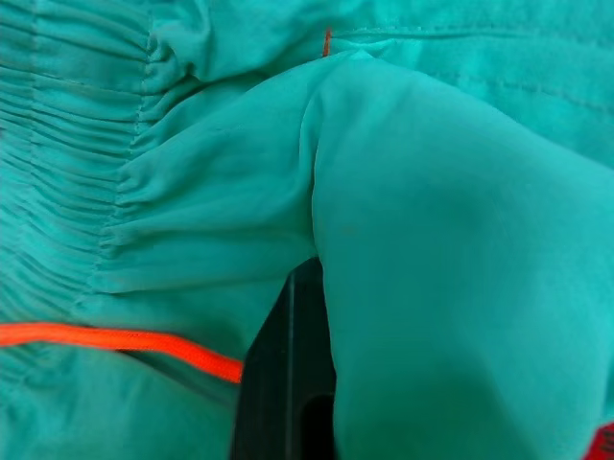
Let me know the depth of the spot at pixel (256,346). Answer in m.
Approx. 0.070 m.
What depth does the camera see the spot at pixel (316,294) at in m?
Approx. 0.074 m.
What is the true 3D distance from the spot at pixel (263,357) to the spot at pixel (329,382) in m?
Approx. 0.012 m.
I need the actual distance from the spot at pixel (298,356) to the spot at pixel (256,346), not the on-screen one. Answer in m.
Approx. 0.011 m.
